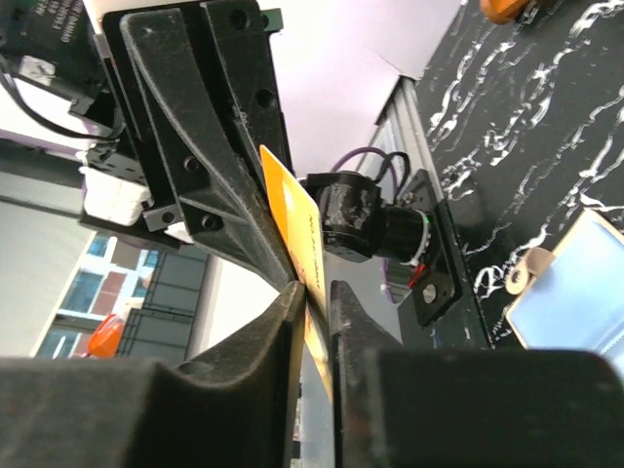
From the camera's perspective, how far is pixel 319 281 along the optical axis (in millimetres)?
130

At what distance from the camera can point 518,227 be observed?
34.2 centimetres

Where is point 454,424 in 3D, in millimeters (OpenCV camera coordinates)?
(10, 14, 29)

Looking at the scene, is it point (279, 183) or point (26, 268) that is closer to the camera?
point (279, 183)

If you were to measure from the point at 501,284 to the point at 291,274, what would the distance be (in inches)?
10.07

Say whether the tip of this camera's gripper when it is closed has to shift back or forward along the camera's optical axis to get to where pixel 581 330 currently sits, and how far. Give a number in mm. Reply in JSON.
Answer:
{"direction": "forward", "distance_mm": 102}

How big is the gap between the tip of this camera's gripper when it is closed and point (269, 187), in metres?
0.04

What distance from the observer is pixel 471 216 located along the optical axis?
0.41 metres

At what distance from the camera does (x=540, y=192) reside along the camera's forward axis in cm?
32.7

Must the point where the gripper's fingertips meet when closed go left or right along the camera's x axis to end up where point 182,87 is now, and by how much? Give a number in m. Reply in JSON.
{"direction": "left", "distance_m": 0.050}

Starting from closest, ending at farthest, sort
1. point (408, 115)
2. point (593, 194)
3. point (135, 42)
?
point (135, 42), point (593, 194), point (408, 115)

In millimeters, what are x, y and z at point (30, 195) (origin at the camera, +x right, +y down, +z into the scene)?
(-2106, -288, 3277)

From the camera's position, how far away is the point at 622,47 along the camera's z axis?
284 millimetres

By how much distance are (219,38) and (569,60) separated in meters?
0.30

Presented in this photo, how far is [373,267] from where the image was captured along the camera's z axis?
0.61 m

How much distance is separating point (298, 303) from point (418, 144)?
49.3cm

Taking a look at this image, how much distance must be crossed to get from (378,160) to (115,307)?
2702mm

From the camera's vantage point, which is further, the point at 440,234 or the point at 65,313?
the point at 65,313

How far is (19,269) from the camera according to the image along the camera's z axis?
2967 mm

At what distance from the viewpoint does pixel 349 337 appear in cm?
8.9

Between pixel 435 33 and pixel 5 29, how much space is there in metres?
0.55

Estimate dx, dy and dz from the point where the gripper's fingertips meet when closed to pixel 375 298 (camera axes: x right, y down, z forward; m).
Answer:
(0.088, 0.070, 0.430)

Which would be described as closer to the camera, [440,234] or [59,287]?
[440,234]

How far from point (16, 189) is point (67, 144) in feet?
10.28

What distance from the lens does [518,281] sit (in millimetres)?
284

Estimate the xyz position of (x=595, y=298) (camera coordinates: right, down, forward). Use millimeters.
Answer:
(174, 40, 248)

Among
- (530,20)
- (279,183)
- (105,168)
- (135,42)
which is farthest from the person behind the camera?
(530,20)
